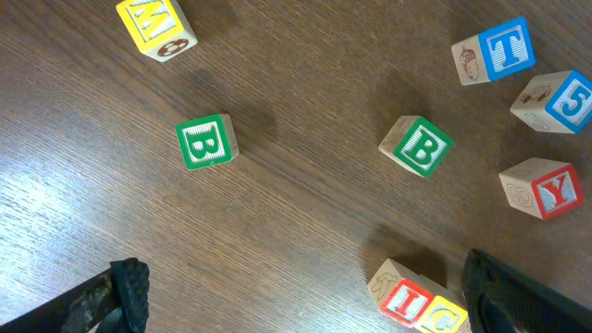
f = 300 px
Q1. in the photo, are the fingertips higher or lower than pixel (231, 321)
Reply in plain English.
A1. The fingertips are higher in the photo.

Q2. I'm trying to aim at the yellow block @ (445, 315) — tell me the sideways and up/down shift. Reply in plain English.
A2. Slide 4.2in to the right and 4.6in down.

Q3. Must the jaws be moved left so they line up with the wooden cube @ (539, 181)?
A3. No.

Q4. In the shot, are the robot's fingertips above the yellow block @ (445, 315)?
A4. Yes.

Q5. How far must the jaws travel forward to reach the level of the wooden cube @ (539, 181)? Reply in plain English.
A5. Looks like 4.1in.

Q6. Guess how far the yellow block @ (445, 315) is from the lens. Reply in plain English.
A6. It's 8.4in away.

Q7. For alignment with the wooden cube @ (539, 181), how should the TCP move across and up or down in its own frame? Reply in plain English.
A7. Go 6.5in to the right and 1.0in down.

